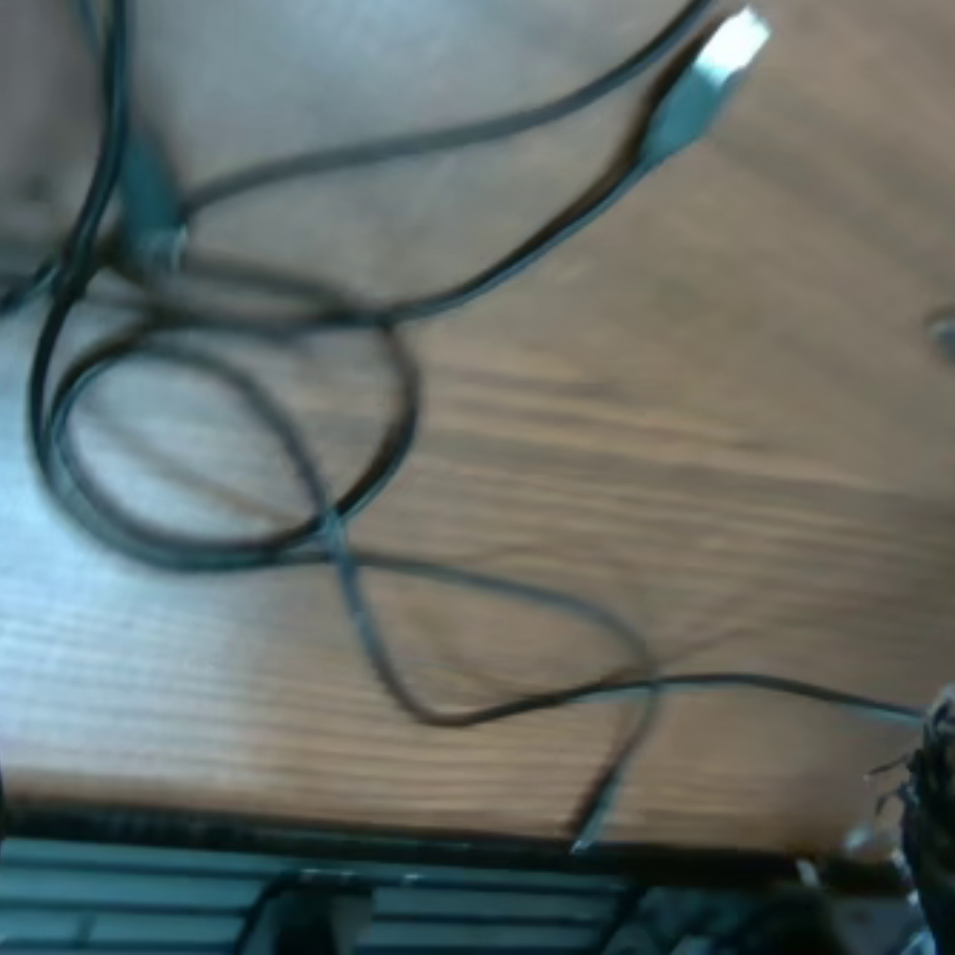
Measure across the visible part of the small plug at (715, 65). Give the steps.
Physical size ≈ 5.2 cm
Endpoints: (648, 167), (753, 10)
Size in pixels = √((753 − 648)² + (167 − 10)²) = 189 px
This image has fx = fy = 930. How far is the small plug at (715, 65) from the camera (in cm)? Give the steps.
Depth = focal length × physical size ÷ size in pixels = 930 × 5.2 ÷ 189 = 25.6 cm
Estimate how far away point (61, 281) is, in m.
0.24
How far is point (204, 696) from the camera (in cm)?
31.8
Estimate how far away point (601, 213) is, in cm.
28.0
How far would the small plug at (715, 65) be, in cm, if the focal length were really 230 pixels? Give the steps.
Depth = focal length × physical size ÷ size in pixels = 230 × 5.2 ÷ 189 = 6.3 cm
